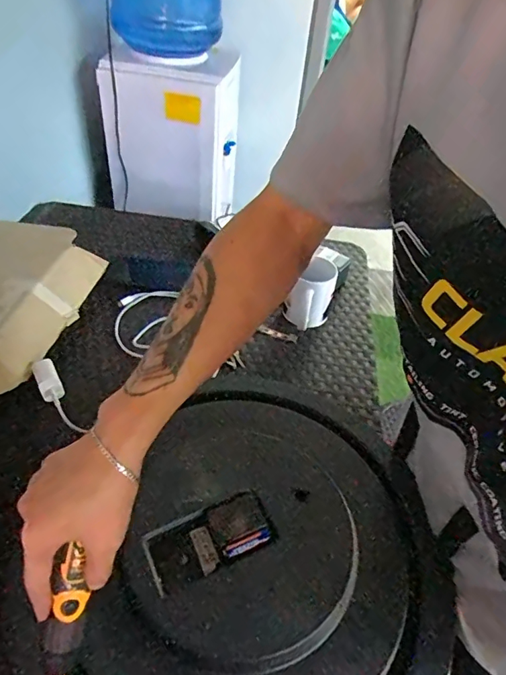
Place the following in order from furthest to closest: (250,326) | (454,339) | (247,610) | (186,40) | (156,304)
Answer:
(186,40) > (156,304) > (247,610) > (250,326) > (454,339)

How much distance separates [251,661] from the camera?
41.5 centimetres

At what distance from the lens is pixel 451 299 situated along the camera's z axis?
0.28 m

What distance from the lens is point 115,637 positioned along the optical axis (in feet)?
1.37

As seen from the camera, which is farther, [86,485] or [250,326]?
[250,326]

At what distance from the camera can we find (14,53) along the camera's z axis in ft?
3.03

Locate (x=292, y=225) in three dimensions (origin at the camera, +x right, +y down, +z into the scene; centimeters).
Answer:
(3.2, -9.0, 37.0)

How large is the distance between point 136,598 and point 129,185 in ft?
3.28

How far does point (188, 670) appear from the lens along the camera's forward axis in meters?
0.41

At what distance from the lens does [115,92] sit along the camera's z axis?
1.04 m

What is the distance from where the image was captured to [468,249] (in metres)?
0.27

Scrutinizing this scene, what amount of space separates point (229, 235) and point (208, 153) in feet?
2.82

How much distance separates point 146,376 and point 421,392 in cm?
20.7

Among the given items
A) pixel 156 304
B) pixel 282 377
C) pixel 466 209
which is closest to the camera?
pixel 466 209

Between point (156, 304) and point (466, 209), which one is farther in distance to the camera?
point (156, 304)

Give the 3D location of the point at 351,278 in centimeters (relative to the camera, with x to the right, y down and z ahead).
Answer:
(19.5, -11.8, 90.9)

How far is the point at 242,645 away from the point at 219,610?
36mm

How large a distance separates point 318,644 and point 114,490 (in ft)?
0.83

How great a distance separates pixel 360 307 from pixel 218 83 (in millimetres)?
637

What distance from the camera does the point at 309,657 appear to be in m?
0.42

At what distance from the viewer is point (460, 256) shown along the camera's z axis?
10.64 inches

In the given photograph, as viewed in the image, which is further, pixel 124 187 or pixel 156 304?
pixel 124 187

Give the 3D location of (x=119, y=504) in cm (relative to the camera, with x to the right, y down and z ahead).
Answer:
(-9.7, 12.2, 33.6)
